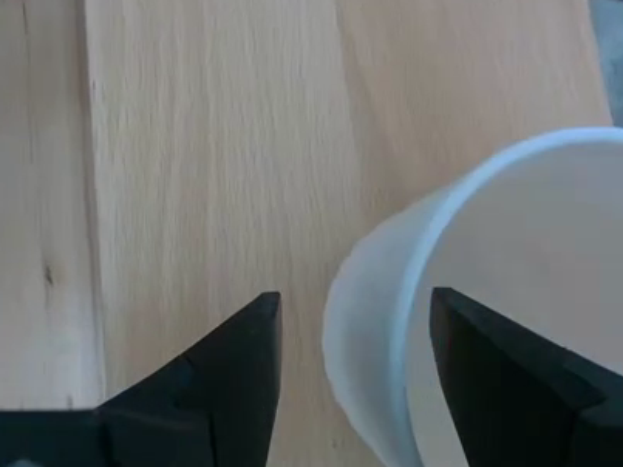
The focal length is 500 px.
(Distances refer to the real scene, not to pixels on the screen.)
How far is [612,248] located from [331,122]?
97 millimetres

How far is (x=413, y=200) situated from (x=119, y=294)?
0.10 metres

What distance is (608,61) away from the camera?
35.7 centimetres

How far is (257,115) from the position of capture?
0.17 meters

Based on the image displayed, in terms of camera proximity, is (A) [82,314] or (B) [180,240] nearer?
(B) [180,240]

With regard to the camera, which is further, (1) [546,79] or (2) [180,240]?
(1) [546,79]

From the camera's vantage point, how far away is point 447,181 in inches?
7.20

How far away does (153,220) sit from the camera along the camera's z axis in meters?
0.16

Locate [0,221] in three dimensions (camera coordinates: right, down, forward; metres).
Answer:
(-0.183, -0.007, 0.291)

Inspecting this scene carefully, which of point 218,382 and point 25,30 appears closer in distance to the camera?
point 218,382

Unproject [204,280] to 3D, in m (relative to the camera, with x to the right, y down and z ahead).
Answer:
(-0.035, 0.015, 0.162)

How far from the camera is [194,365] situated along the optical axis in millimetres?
71

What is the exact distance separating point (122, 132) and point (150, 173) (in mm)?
17

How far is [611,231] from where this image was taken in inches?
5.37

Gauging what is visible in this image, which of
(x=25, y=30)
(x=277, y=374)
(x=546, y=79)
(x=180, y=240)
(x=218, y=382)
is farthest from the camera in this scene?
(x=25, y=30)

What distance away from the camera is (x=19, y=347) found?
0.936ft

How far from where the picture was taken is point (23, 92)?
30.2 cm

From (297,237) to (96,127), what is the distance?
77 mm

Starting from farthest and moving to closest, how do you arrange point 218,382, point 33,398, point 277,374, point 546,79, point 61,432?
1. point 33,398
2. point 546,79
3. point 277,374
4. point 218,382
5. point 61,432

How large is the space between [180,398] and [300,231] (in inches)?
4.34

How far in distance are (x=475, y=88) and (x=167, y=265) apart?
131 mm

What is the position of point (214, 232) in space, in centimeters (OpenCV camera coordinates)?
(-3.2, 0.0, 16.5)

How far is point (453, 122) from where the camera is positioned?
187 millimetres
